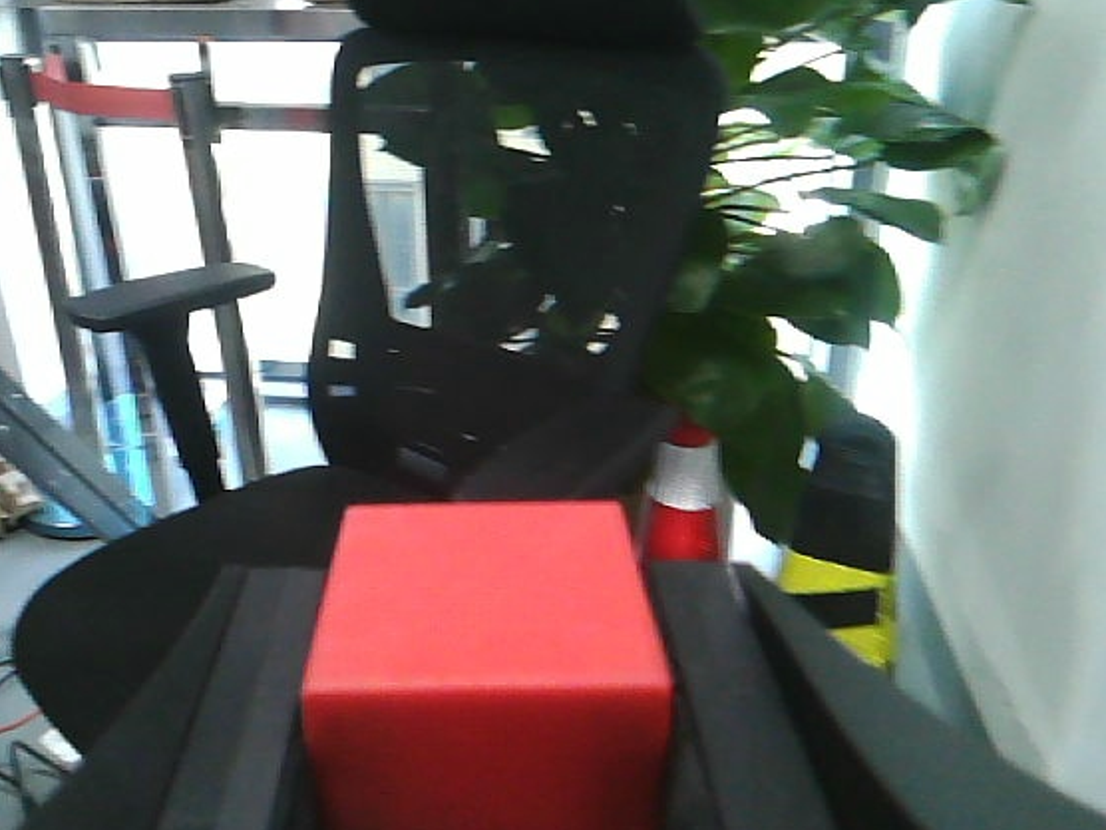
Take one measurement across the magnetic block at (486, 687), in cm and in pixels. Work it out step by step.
Physical size ≈ 3.0 cm
Edges: (303, 687), (673, 687)
Apparent size = 673 - 303 = 370 px
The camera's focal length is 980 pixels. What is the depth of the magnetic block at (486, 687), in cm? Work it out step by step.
Depth = focal length * physical size / apparent size = 980 * 3.0 / 370 = 7.9 cm
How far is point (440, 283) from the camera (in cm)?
107.8
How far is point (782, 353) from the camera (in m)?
1.205
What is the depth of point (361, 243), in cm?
111.9
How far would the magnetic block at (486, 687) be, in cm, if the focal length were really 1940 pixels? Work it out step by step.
Depth = focal length * physical size / apparent size = 1940 * 3.0 / 370 = 15.7 cm
